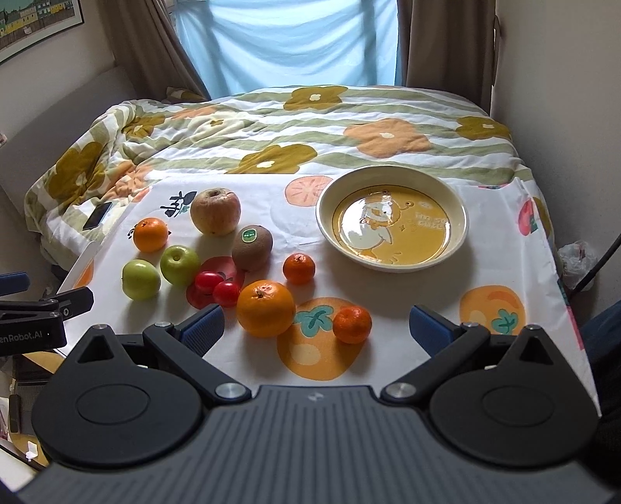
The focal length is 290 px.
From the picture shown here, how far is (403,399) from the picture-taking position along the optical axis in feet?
0.179

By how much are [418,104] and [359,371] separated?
112.3cm

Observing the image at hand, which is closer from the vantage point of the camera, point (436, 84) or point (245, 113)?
point (245, 113)

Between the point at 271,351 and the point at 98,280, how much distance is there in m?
0.318

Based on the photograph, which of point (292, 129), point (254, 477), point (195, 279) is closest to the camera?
point (254, 477)

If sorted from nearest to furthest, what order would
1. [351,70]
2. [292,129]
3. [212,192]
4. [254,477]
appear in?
[254,477] → [212,192] → [292,129] → [351,70]

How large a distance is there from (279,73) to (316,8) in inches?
18.29

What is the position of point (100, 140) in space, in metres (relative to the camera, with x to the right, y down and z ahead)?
(-0.857, -0.392, 0.880)

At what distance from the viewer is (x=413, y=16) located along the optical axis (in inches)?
40.47

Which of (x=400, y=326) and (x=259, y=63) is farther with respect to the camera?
(x=259, y=63)

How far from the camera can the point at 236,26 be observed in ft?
4.298

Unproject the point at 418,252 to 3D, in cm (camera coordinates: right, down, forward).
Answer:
(12.9, 1.8, 34.1)

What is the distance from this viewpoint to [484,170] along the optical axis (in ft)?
2.379

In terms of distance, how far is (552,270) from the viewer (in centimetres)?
23.9

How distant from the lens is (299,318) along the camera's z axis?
30.6cm

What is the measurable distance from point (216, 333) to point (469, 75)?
163.8 cm

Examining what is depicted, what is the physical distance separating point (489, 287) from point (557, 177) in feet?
2.718

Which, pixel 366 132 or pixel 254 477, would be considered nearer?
pixel 254 477

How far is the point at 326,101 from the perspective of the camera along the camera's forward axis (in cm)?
115.2

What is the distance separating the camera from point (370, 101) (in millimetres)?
1105

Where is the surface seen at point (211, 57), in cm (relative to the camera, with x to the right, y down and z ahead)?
(-63.4, -112.1, 145.6)

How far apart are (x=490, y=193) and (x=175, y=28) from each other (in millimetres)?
1895

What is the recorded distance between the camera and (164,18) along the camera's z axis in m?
1.150
